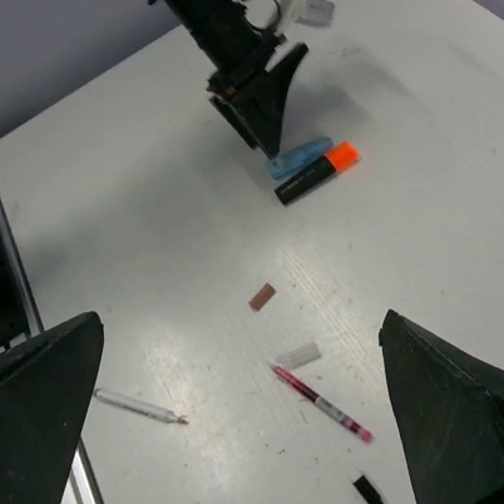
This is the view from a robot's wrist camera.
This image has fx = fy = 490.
Q1. one word, left or right: which side of the red pen seen at (301, 386) is the slim pale pen seen at (167, 416) on in the picture?
A1. left

Q2. Will moving the gripper forward by 6 cm overshoot the red pen seen at (301, 386) at the fingertips? Answer yes or no.
A2. no

